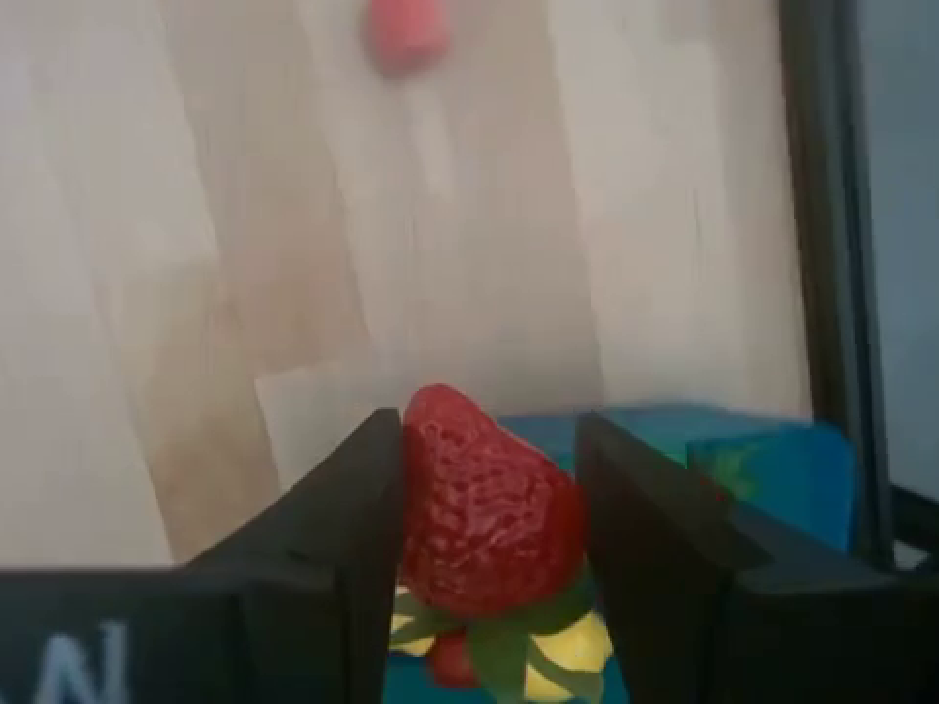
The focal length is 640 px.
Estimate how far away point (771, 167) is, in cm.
28.0
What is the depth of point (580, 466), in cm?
10.3
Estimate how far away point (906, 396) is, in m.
0.390
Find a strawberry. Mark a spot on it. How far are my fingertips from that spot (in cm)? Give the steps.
Where the fingertips would meet: at (494, 454), depth ≈ 10.9 cm
Strawberry: at (493, 501), depth ≈ 9.3 cm
Ahead = object depth - fingertip depth = 9.3 - 10.9 = -1.6 cm
Right of the fingertips ≈ -0.1 cm
Down from the fingertips ≈ 0.4 cm
Straight-line distance = √(ahead² + right² + down²) = √((-1.6)² + (-0.1)² + 0.4²) = 1.7 cm
